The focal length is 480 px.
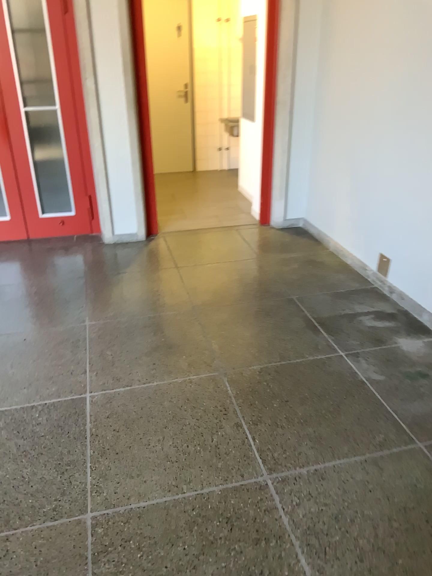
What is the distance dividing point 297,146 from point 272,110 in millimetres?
394

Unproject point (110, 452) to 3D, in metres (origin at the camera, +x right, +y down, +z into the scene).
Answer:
(-0.43, 0.71, 1.99)

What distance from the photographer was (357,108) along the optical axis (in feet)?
11.0

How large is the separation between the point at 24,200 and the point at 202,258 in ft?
5.33

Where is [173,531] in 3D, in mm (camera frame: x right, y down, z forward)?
(-145, 861, 1653)

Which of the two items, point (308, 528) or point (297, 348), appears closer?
point (308, 528)

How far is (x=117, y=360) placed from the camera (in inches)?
101

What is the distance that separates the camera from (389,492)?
1.79 m

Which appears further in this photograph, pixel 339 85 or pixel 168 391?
pixel 339 85

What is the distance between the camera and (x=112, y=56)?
3537 millimetres

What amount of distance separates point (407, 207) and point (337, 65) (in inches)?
52.3

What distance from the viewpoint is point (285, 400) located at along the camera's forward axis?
2264 millimetres

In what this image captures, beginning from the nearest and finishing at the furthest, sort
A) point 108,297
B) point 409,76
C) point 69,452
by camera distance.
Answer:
point 69,452 → point 409,76 → point 108,297

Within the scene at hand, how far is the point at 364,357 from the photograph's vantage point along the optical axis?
256 cm

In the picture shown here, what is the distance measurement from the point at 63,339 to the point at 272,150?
249 cm

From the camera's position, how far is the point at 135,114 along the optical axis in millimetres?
3771

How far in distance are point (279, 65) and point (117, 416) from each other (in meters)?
3.14

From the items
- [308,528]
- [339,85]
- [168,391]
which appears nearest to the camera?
[308,528]

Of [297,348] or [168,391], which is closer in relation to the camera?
[168,391]

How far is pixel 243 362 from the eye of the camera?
2.55 m

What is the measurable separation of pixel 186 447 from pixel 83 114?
2.81 metres

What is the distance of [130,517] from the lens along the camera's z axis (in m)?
1.70

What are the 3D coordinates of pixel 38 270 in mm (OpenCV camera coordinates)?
(-1351, -89, 3656)
